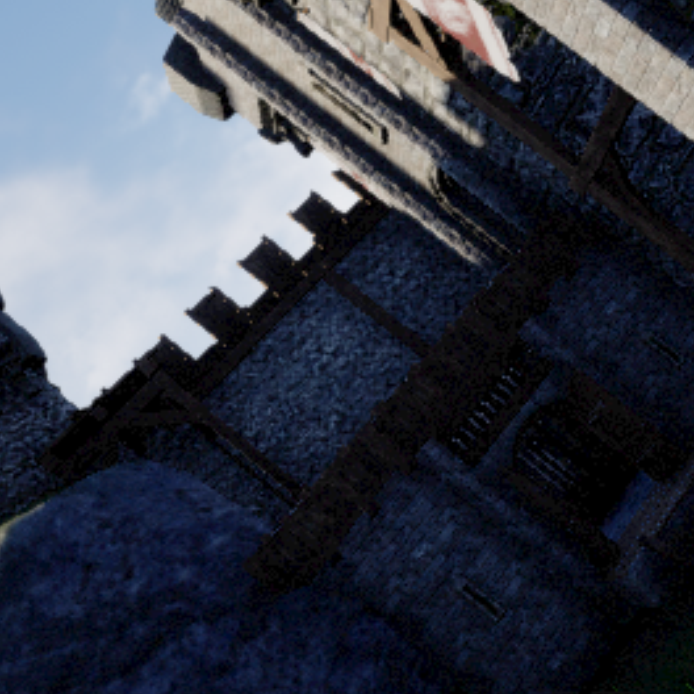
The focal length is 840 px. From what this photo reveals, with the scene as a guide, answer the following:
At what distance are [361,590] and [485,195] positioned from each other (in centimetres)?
860

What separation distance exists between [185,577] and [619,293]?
9494 mm

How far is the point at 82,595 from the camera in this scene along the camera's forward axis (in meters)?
15.0

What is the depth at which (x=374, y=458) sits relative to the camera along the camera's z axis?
601 inches

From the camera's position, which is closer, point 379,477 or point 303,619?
point 303,619

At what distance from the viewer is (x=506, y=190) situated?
1784 centimetres

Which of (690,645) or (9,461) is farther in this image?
(9,461)

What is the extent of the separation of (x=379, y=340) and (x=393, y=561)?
9505 mm

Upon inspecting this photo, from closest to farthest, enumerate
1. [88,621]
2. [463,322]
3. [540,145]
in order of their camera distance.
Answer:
[540,145], [88,621], [463,322]

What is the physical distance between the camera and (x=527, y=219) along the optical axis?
58.0 ft

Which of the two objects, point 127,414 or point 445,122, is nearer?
point 445,122

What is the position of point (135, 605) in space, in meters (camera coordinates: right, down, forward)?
(-3.21, 4.15, 14.58)

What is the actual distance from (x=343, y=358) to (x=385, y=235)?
12.8 ft

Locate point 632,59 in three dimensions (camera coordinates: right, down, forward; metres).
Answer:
(3.23, -3.27, 9.03)

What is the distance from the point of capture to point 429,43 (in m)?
13.6

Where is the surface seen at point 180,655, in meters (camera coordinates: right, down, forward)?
(-2.41, 4.76, 13.88)

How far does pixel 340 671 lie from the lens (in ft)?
43.9

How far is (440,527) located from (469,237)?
8442 millimetres

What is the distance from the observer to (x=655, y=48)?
865 centimetres

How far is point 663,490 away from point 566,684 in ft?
12.4

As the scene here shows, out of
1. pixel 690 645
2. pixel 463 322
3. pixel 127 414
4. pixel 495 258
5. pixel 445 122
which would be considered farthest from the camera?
pixel 495 258

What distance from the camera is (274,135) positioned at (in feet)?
79.0

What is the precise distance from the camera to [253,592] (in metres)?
14.6
